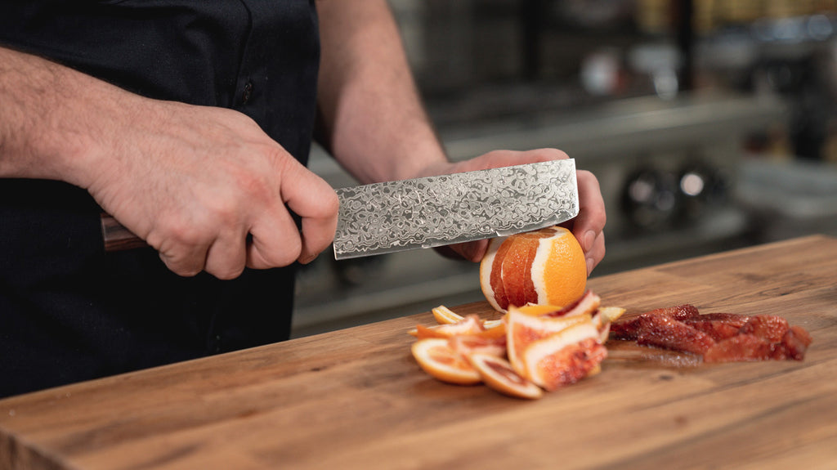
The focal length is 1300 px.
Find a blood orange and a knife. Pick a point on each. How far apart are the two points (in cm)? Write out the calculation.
Blood orange: pixel (533, 269), depth ≈ 79.0 cm
Knife: pixel (437, 209), depth ≈ 81.1 cm
Difference in the image plane ≈ 6.9 cm
Depth difference = 81.1 - 79.0 = 2.1 cm
Distance = √(difference in the image plane² + depth difference²) = √(6.9² + 2.1²) = 7.2 cm
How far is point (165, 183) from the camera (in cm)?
72.1
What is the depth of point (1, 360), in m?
0.783
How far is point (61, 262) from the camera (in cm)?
79.6
